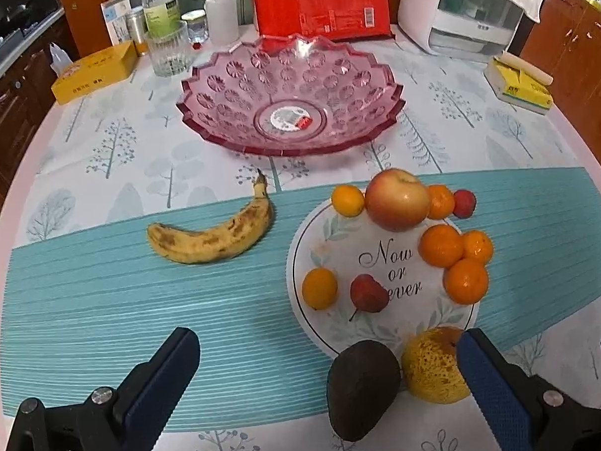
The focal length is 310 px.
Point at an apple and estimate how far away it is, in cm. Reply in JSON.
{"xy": [397, 201], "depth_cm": 27.6}
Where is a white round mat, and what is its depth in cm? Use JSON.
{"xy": [391, 265], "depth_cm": 30.2}
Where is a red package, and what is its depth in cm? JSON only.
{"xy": [321, 6], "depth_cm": 42.7}
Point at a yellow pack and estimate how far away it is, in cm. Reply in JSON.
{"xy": [518, 86], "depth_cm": 45.0}
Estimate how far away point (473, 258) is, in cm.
28.3
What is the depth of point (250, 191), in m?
0.330
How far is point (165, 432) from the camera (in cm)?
20.6
